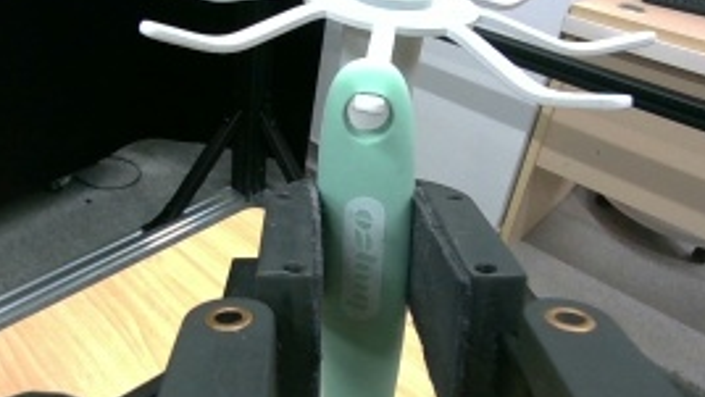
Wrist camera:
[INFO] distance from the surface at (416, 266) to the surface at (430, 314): 1.1 cm
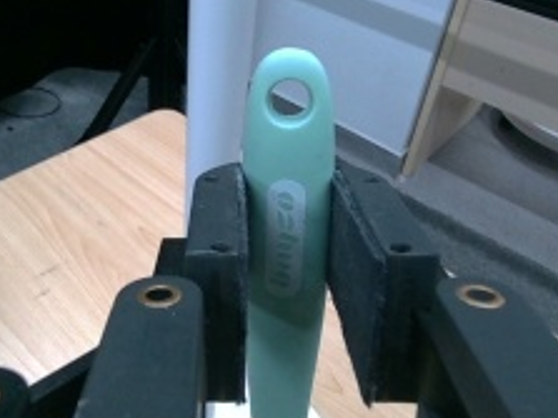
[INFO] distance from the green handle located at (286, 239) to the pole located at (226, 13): 7.2 cm
